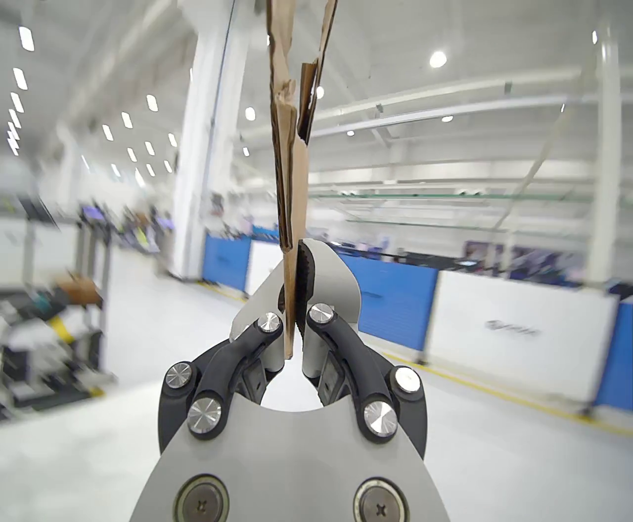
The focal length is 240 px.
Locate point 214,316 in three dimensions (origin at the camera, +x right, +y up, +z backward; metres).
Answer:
(-1.086, -0.732, -2.974)

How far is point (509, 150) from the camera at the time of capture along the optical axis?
4.151 m

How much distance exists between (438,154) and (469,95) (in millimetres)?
1150

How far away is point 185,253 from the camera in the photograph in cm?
432.3

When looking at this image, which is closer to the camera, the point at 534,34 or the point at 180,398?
the point at 180,398

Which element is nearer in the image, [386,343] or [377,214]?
[386,343]

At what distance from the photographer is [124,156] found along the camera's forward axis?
4.895 metres

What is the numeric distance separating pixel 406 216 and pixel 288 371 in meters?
3.853

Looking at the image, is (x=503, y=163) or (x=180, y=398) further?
(x=503, y=163)

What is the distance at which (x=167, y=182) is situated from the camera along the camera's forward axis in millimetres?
5156

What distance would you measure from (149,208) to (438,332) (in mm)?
5687

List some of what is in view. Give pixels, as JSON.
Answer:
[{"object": "carton", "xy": [292, 178]}]

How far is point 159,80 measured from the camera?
4.749 metres

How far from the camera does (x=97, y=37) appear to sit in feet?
11.657

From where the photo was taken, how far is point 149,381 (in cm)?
161.7

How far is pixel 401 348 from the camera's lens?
2860 mm

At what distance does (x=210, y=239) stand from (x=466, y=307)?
4.226m

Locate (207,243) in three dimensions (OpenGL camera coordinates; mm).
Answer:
(-1834, 271, -4663)
